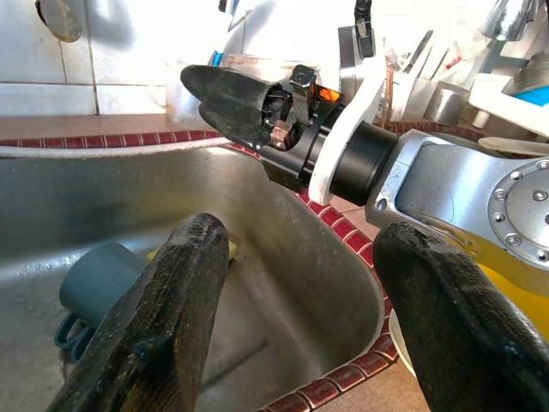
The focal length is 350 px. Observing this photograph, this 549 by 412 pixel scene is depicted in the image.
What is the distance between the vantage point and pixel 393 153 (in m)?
0.186

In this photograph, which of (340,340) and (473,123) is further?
(473,123)

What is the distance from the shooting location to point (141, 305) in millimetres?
63

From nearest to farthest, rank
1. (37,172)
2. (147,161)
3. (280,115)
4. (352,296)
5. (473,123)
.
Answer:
1. (280,115)
2. (352,296)
3. (37,172)
4. (147,161)
5. (473,123)

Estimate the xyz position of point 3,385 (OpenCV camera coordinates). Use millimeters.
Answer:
(-241, 158, 302)

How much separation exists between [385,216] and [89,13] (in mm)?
389

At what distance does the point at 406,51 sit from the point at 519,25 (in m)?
0.148

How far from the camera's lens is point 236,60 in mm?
409

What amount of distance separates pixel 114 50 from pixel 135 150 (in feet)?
0.422

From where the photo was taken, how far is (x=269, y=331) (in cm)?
39.1

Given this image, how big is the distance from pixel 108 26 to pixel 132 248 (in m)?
0.263

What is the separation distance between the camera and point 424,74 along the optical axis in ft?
2.008

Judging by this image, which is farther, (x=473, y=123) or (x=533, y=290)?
(x=473, y=123)

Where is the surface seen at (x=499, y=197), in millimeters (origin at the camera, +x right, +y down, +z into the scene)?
(101, -4, 156)

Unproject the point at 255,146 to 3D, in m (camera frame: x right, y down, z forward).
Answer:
(-0.013, -0.035, 0.202)

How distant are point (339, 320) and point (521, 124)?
53.3 centimetres

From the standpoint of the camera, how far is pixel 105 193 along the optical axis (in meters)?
0.395

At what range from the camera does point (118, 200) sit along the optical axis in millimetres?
407

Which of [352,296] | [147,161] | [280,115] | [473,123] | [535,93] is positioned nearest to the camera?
[280,115]

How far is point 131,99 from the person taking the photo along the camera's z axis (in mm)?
441

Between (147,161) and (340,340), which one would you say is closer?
(340,340)

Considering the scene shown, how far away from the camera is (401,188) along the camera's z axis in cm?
18.0

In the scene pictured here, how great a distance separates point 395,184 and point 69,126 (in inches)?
14.67
